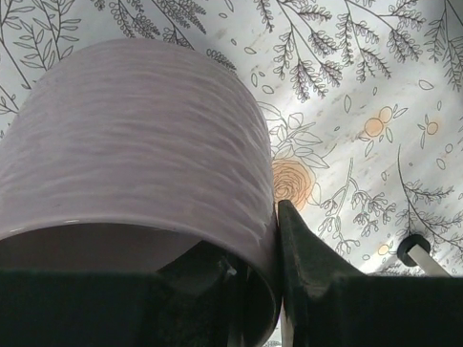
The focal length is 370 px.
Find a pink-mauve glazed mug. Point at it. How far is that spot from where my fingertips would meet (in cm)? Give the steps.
Where the fingertips would meet: at (259, 205), depth ≈ 14.9 cm
Pink-mauve glazed mug: at (131, 159), depth ≈ 8.7 cm
Forward = object depth - fingertip depth = 8.7 - 14.9 = -6.2 cm
Right of the fingertips ≈ -2.8 cm
Down from the fingertips ≈ -1.9 cm
Distance = √(forward² + right² + down²) = √((-6.2)² + (-2.8)² + (-1.9)²) = 7.1 cm
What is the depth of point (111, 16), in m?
0.156
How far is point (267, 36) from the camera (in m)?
0.178
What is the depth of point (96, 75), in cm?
10.5
